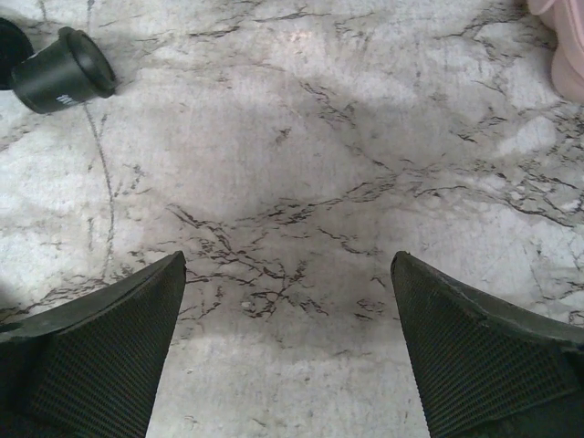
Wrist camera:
Would you say point (173,410) or point (89,110) is farther from the camera?
Answer:
Looks like point (89,110).
Point (251,358) from point (420,228), distance?
Answer:
It comes to 10.8 cm.
Estimate the real-world distance between point (117,165) and point (483,240).
Answer:
20.0 cm
Estimate the true distance between point (173,410) and point (89,110).
Answer:
Roughly 16.5 cm.
So how far away from us is point (251,358) in this picture?
Answer:
Maybe 17.0 cm.
camera to point (420,228) distance pls
Answer:
Looks like 18.9 cm.
